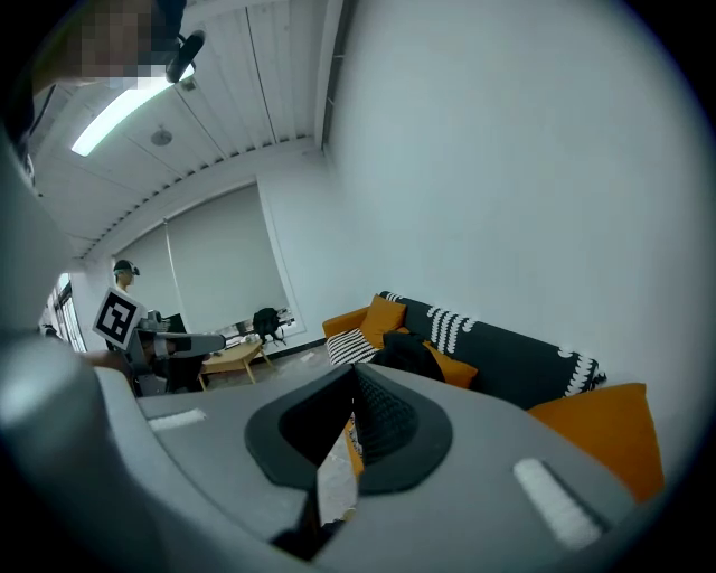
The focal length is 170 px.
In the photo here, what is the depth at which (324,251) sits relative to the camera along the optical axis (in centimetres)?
229.9

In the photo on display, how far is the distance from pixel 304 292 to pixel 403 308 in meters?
1.54

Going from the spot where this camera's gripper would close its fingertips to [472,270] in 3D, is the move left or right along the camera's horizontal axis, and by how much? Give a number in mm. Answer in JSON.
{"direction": "right", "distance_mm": 524}

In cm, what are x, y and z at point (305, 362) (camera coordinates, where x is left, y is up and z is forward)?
(65.5, -102.8, 206.5)

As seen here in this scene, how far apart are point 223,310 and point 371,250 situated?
2.42 m

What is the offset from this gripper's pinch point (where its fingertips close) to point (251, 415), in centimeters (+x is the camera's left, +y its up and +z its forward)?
(3.3, 0.2, -5.7)

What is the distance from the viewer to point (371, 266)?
1.74 metres

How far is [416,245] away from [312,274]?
1629 mm

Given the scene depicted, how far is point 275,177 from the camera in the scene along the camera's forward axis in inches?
82.40

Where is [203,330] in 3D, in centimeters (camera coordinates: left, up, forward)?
(252.2, -77.4, 218.6)

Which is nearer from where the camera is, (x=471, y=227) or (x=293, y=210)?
(x=471, y=227)

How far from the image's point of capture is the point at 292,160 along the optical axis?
2108mm

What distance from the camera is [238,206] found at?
213.8cm

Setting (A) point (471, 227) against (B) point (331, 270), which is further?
(B) point (331, 270)

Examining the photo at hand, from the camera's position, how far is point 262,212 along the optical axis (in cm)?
221.3

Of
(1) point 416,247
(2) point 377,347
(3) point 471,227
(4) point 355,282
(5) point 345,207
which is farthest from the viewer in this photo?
(4) point 355,282

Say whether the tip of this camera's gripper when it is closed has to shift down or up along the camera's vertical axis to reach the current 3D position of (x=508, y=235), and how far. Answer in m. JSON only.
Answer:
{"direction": "up", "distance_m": 0.223}

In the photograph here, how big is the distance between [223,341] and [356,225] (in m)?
1.83

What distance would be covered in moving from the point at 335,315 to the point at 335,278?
532 millimetres

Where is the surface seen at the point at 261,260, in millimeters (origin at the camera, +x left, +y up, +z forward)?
(1381, 346, 2277)

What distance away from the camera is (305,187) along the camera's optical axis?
218.5 cm

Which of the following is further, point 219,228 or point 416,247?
point 219,228

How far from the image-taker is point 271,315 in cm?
234.3

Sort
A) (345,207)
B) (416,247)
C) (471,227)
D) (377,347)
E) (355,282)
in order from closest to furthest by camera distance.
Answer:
(471,227) → (416,247) → (377,347) → (345,207) → (355,282)

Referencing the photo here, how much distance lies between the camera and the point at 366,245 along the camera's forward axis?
1744 millimetres

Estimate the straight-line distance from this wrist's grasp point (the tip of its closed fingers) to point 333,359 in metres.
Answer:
1.31

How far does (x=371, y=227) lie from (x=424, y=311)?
90.3cm
